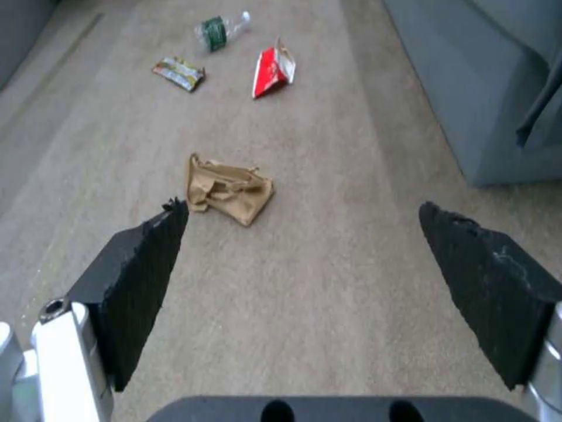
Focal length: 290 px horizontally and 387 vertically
### How much more distant from the viewpoint is point (198,68) than point (182,351)? Report lengths in cm.
Point (198,68) sits 42.9 cm further back.

### Tell me the distance from the camera to point (19,110). Report lengths in cm.
It's about 83.1 cm away.

### how much behind point (371,231) is point (174,176)
Report lengths in cm.
About 13.4 cm further away.

### does point (335,301) exceed 86 cm in distance from the camera
True or false?
False

### what's the real distance point (174,176) to point (335,301)
Report lengths in cm.
I'd say 37.6 cm.

